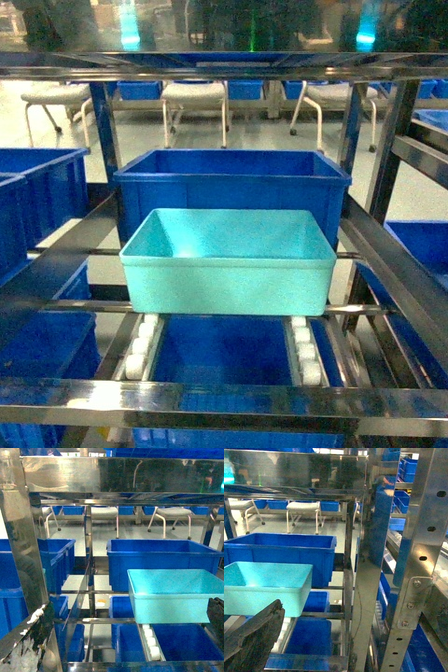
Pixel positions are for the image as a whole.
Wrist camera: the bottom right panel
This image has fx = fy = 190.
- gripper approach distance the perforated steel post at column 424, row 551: 18.9 cm
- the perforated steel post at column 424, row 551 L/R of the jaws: Right
